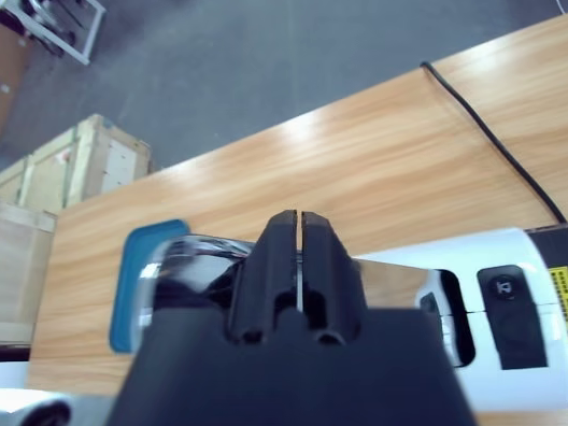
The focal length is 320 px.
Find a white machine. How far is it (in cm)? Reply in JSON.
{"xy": [488, 288], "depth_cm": 15.8}
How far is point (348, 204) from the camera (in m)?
0.449
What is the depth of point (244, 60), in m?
1.872
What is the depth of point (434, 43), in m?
1.337
